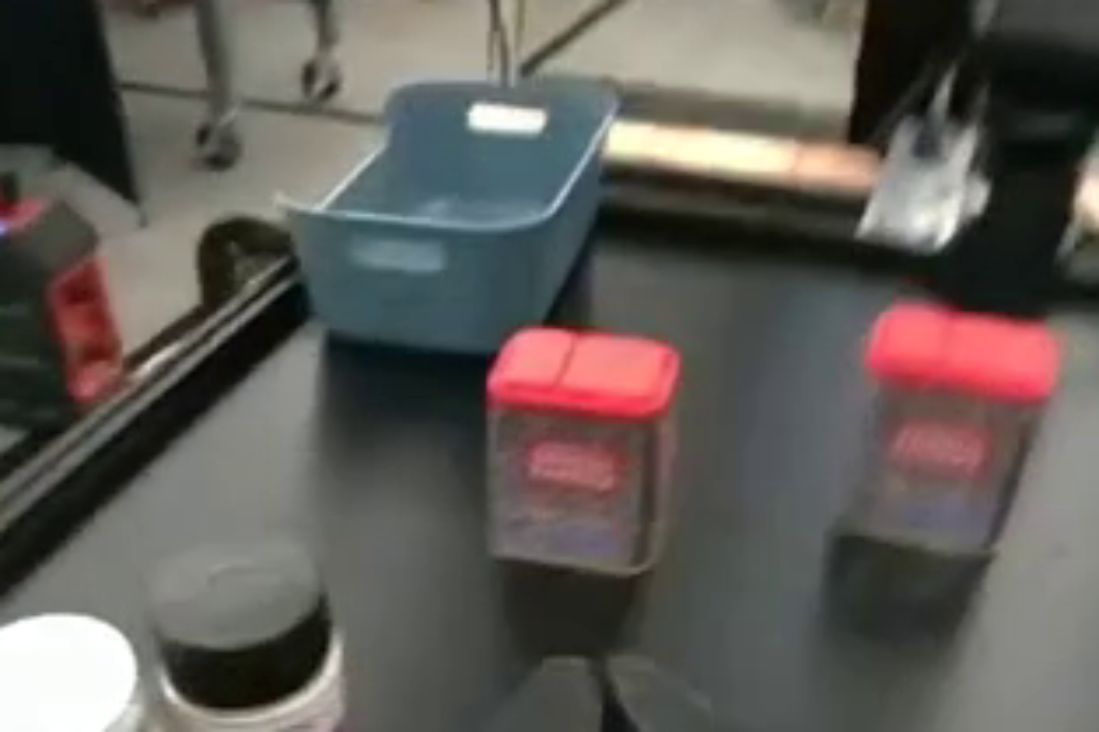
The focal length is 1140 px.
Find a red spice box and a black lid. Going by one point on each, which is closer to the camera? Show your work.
Red spice box: pixel (582, 387), depth ≈ 40.7 cm
Black lid: pixel (243, 614), depth ≈ 27.3 cm
Depths: 27.3 < 40.7
Answer: black lid
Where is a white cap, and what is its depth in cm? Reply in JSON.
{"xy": [40, 709], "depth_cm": 25.6}
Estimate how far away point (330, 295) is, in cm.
57.0
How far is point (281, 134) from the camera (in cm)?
315.1
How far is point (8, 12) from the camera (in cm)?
269.6
